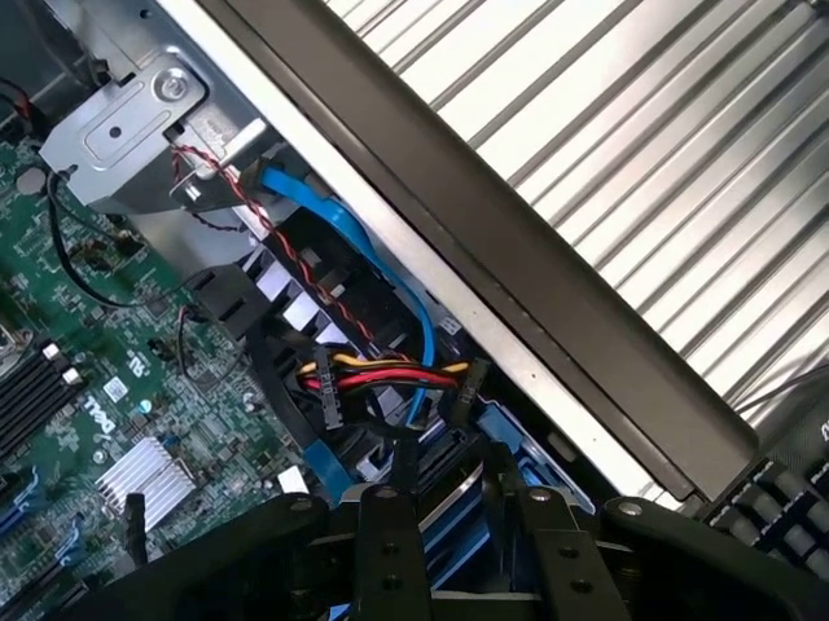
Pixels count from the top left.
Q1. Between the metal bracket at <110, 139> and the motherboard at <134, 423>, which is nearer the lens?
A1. The metal bracket

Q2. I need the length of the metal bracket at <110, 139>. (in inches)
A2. 3.1 in

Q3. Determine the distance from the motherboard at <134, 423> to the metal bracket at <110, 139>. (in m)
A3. 0.173 m

